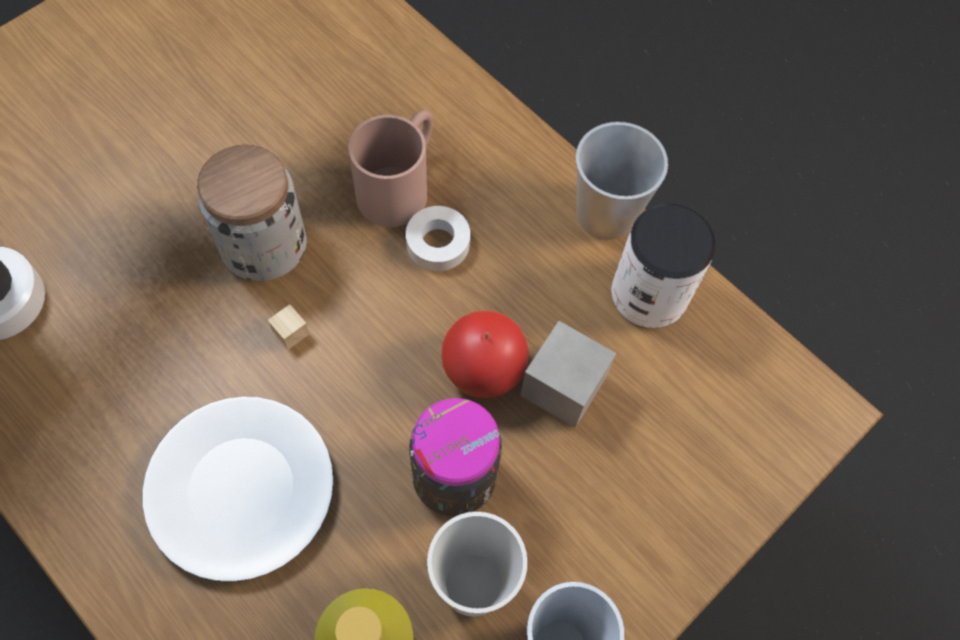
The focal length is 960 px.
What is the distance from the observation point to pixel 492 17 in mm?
1860

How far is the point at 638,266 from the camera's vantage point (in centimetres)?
82.9

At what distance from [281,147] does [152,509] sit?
0.39 meters

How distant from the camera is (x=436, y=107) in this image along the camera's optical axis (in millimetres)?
1012

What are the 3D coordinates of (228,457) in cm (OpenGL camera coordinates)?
(-22.0, -12.0, -84.1)

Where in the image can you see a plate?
(237, 488)

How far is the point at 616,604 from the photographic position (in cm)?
80.4

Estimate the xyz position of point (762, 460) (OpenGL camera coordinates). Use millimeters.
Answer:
(253, -126, -862)

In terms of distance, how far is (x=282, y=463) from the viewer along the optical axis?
0.84m

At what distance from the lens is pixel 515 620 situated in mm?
796

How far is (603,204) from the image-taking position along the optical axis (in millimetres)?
880

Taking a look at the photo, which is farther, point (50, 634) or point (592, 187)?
point (50, 634)

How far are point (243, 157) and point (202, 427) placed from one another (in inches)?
9.41

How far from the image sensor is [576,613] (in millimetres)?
761

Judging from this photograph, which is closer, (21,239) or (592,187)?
(592,187)

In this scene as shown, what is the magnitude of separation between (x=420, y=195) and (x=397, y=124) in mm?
70

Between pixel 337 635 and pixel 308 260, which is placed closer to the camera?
pixel 337 635

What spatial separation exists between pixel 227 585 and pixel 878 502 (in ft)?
3.51
